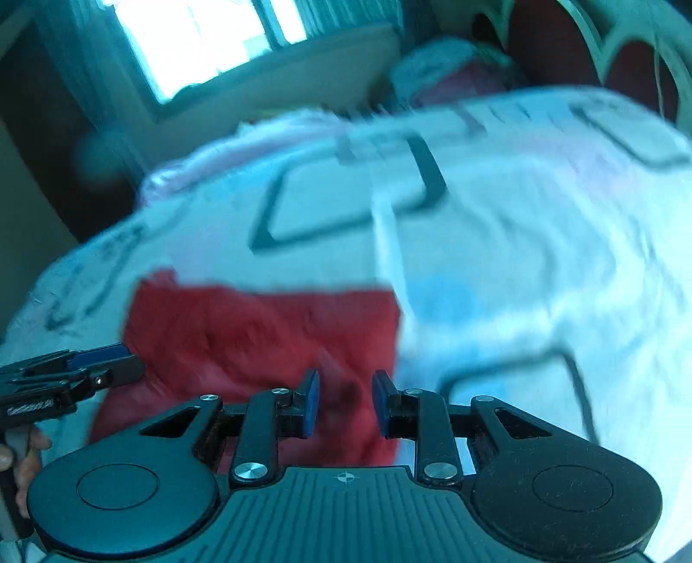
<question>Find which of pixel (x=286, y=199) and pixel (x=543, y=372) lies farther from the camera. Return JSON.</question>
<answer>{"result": "pixel (x=286, y=199)"}</answer>
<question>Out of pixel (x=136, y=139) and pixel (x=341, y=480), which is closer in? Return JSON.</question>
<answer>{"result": "pixel (x=341, y=480)"}</answer>
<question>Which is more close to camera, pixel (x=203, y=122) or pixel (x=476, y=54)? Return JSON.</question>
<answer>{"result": "pixel (x=476, y=54)"}</answer>
